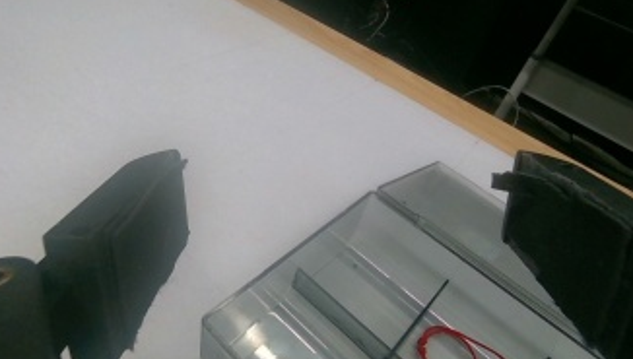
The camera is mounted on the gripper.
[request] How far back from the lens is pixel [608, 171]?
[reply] approx. 159.9 cm
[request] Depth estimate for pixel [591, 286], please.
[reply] approx. 7.5 cm
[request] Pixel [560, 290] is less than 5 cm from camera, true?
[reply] nope
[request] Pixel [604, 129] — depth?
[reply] approx. 147.5 cm
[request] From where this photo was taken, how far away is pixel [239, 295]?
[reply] approx. 17.8 cm
